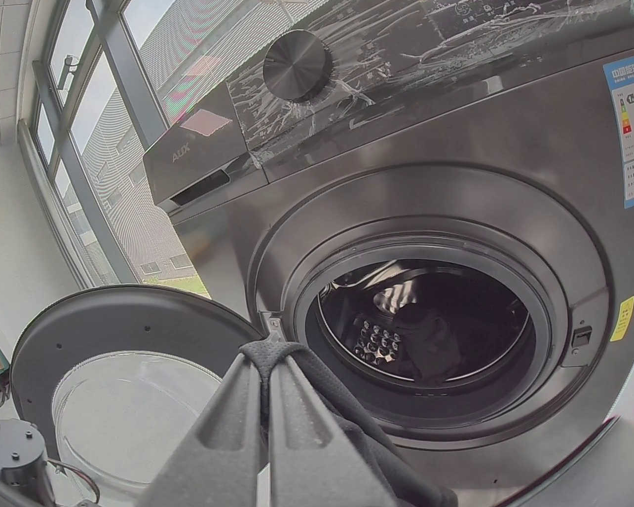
Which is at less depth: the spot at pixel (248, 209) or the spot at pixel (96, 234)?
1) the spot at pixel (248, 209) 2) the spot at pixel (96, 234)
Answer:
1) the spot at pixel (248, 209)
Next, the distance between the spot at pixel (445, 82) and the spot at pixel (96, 234).
1) 2771 mm 2) 5974 mm
Answer:
1) 2771 mm
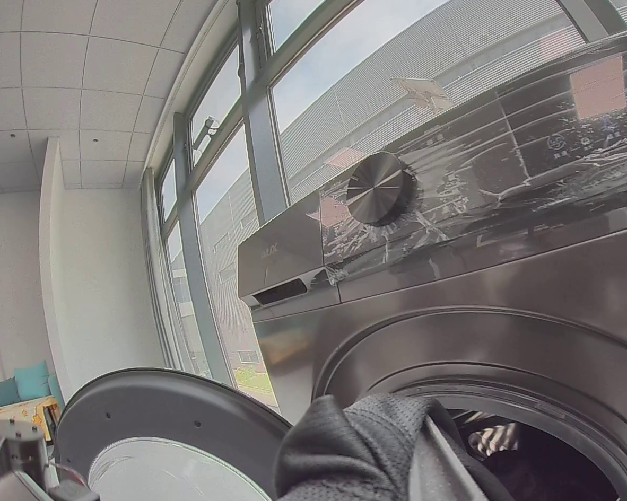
Which is at less depth: the spot at pixel (400, 354) or the spot at pixel (164, 354)?
1) the spot at pixel (400, 354) 2) the spot at pixel (164, 354)
Answer:
1) the spot at pixel (400, 354)
Next, the distance between the spot at pixel (285, 142) and the spot at pixel (374, 376).
1) 1491 mm 2) 805 mm
Answer:
1) 1491 mm
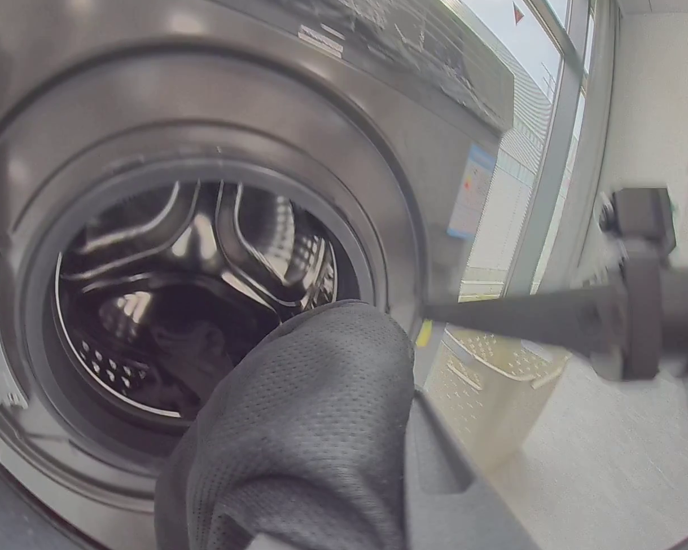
Which is at less depth: the spot at pixel (120, 136) or the spot at pixel (306, 121)?
1) the spot at pixel (120, 136) 2) the spot at pixel (306, 121)
Answer:
1) the spot at pixel (120, 136)
Next, the distance between the spot at pixel (397, 238) and the spot at pixel (246, 170).
1) 167 mm 2) 77 mm 3) 17 mm 4) 36 mm
Answer:
1) 167 mm
